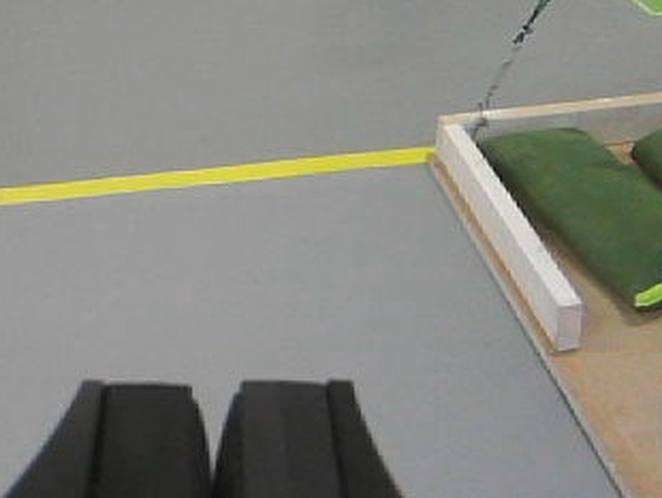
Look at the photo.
In camera coordinates, the spot at (519, 95) has a depth of 211 cm.
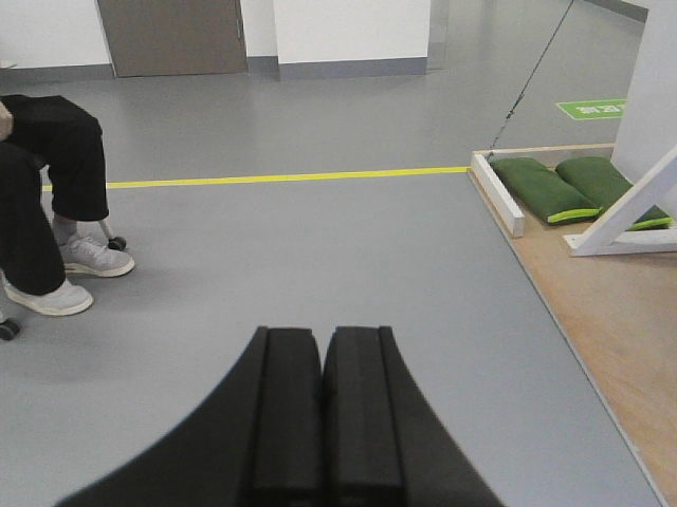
In camera coordinates, the spot at (221, 194) has a depth of 210 cm.
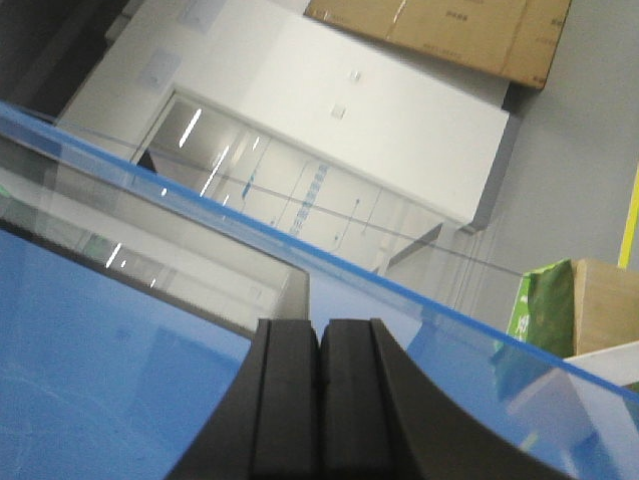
In camera coordinates, the spot at (344, 434) has a depth of 8 cm.
